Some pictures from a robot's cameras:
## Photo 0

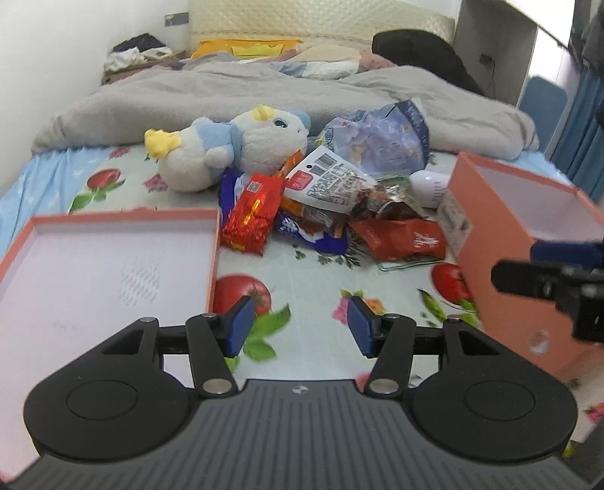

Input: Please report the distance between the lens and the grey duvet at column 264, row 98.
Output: around 53.3 cm
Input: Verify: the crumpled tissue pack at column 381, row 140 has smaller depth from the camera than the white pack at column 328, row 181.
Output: no
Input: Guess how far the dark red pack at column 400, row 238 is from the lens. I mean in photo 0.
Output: around 32.8 cm
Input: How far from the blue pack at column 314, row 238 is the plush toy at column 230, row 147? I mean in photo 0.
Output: around 16.7 cm
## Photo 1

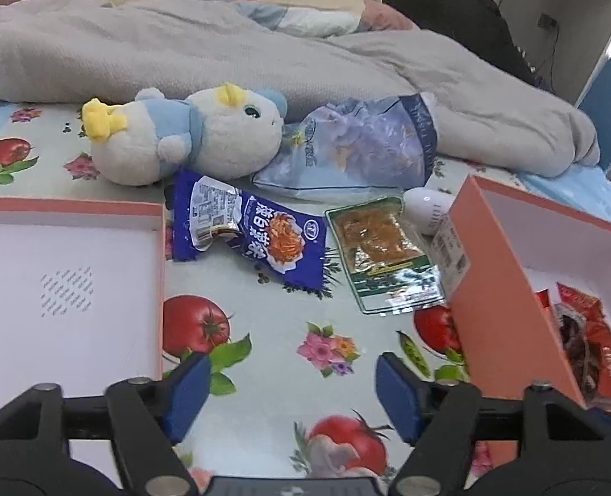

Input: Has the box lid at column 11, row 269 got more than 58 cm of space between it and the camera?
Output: no
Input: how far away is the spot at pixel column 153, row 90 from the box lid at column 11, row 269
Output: around 26.8 cm
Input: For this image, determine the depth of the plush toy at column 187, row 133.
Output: around 44.2 cm
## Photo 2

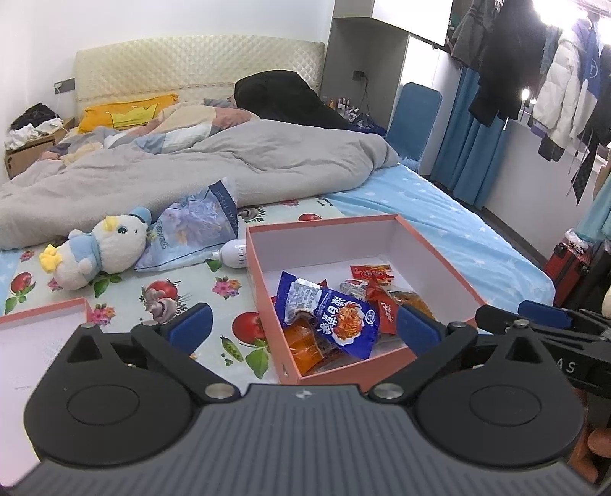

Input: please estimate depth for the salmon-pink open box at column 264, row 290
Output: around 40.6 cm
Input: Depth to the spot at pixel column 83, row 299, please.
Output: around 39.9 cm
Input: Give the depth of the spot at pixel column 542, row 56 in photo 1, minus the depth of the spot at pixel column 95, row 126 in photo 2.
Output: 70.7 cm
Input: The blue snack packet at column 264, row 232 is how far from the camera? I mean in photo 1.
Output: around 45.3 cm
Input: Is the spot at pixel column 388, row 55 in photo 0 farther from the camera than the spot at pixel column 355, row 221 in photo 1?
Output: yes
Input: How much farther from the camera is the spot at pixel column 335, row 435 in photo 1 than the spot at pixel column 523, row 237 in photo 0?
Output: 10.2 cm
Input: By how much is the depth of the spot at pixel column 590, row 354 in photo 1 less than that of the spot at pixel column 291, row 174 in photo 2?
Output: 42.5 cm
